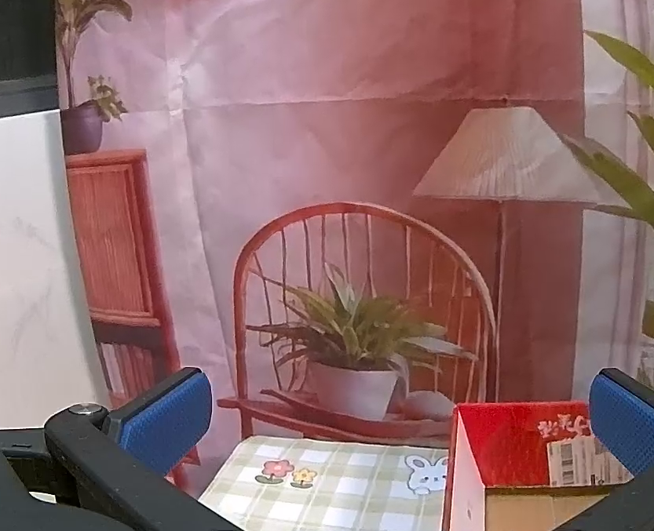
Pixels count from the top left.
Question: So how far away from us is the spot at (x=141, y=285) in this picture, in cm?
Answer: Approx. 94.1 cm

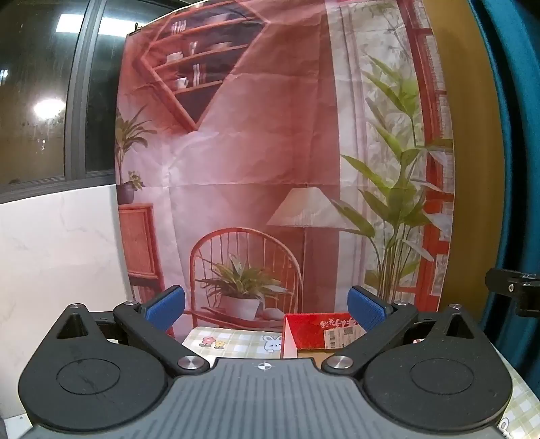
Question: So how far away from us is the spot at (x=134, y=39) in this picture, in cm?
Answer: Approx. 72.5 cm

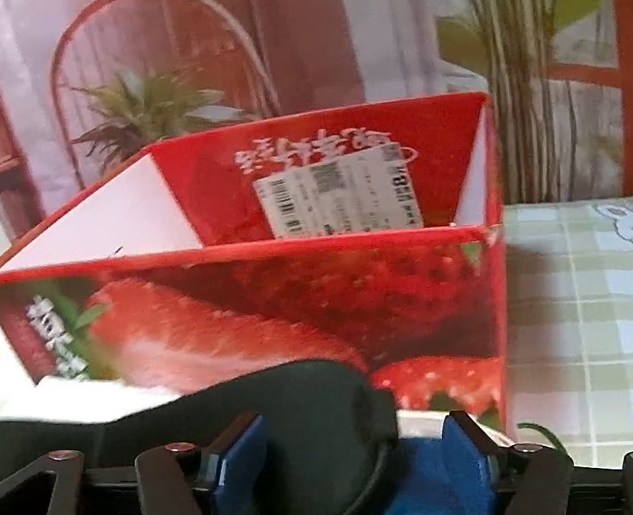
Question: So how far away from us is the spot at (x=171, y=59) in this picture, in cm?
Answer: Approx. 66.4 cm

